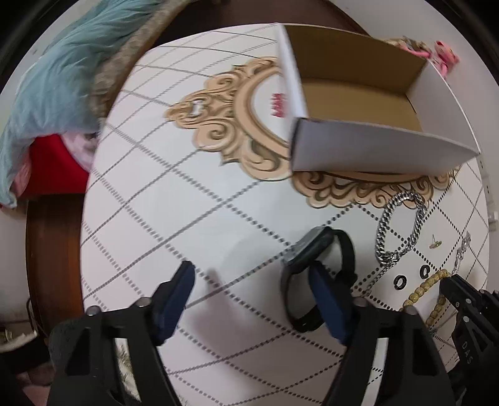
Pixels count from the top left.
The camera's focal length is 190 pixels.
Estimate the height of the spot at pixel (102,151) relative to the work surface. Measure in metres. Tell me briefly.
Its height is 0.000m.
